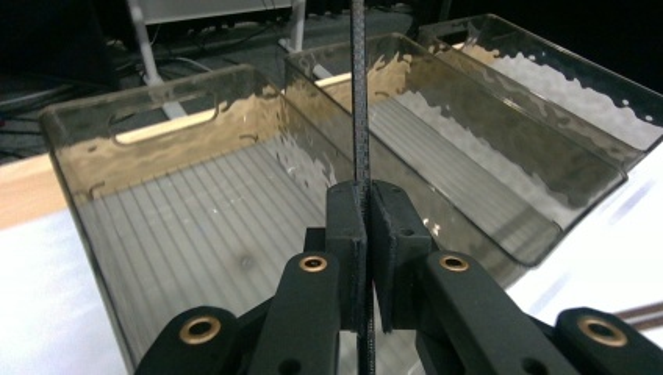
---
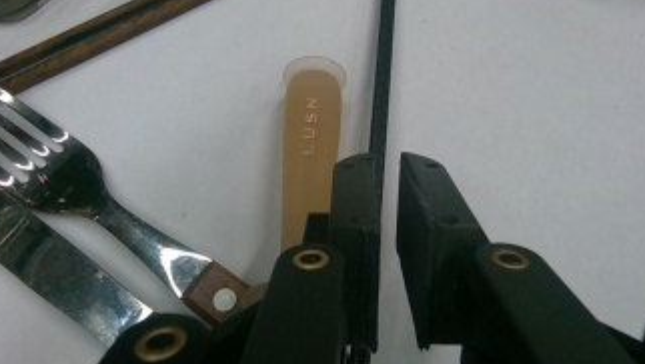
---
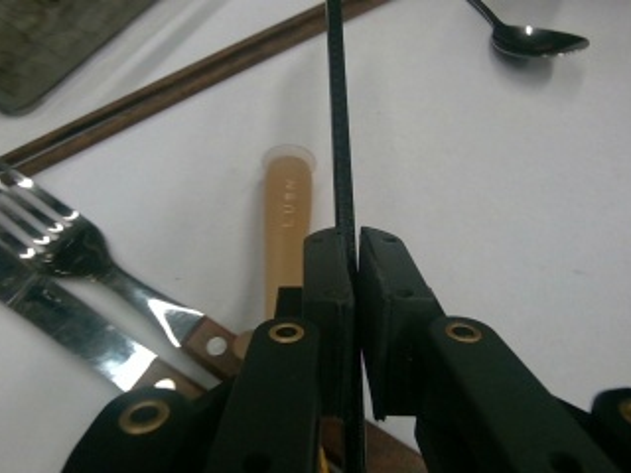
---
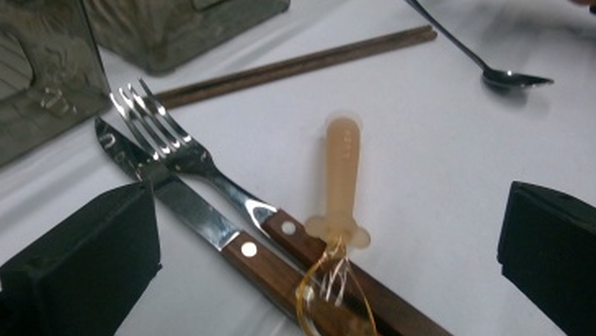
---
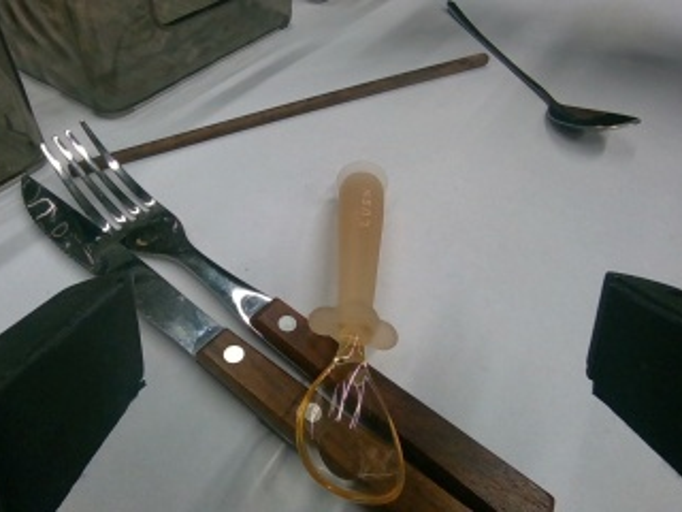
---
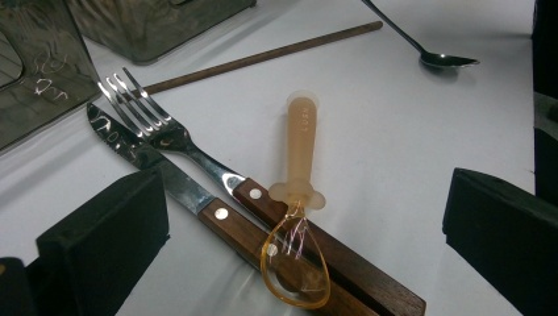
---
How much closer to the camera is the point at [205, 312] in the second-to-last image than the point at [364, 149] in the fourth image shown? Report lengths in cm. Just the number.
4.9

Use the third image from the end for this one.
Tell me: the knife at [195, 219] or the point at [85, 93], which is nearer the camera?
knife at [195, 219]

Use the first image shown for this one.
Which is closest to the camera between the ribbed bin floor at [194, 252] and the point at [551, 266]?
ribbed bin floor at [194, 252]

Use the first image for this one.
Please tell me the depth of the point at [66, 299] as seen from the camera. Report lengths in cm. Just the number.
21.4

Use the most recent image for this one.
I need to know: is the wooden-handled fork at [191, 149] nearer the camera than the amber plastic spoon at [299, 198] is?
no

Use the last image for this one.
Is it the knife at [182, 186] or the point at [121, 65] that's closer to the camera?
knife at [182, 186]

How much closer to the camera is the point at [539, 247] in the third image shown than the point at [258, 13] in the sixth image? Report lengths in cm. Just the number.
11.1

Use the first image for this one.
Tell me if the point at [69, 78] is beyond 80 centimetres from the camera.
yes

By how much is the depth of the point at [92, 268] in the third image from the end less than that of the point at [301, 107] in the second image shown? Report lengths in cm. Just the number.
6.9

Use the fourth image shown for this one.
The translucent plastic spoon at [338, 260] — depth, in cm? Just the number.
13.5

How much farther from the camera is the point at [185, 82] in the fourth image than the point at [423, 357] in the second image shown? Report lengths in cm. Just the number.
10.7

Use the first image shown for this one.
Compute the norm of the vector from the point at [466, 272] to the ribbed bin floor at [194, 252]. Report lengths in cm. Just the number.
22.1

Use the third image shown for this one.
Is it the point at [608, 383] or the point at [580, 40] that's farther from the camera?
point at [580, 40]

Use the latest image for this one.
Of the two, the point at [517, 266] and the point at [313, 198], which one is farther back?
point at [313, 198]

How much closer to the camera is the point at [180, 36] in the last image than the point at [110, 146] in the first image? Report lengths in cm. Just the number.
3.7

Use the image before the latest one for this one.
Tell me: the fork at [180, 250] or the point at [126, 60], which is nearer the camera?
fork at [180, 250]

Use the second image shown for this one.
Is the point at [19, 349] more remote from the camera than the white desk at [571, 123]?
no

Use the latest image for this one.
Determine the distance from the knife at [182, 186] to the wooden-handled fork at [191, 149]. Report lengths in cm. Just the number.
2.7

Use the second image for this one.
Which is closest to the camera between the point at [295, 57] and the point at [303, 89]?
point at [303, 89]

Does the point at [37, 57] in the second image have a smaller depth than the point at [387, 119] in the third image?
yes

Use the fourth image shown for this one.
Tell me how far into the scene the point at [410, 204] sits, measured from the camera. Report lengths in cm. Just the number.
17.9

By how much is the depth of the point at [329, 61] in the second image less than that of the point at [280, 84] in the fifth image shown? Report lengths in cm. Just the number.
8.9

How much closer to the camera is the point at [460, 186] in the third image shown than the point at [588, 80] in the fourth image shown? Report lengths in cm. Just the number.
10.6

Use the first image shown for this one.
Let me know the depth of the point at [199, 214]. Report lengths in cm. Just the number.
26.8

